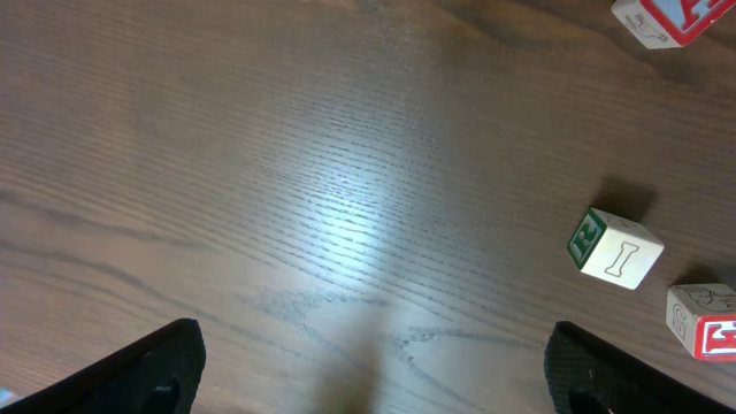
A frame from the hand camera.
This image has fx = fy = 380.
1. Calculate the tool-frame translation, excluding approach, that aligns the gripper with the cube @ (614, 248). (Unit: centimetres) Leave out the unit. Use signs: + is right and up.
[12.8, -3.3]
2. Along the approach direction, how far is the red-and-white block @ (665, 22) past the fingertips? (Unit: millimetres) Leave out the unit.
105
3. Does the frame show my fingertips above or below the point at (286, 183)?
below
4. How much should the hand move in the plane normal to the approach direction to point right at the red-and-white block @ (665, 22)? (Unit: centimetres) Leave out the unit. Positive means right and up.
[12.5, 7.4]
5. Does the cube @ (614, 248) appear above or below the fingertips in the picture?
above
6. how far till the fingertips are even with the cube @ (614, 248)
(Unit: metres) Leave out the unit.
0.095
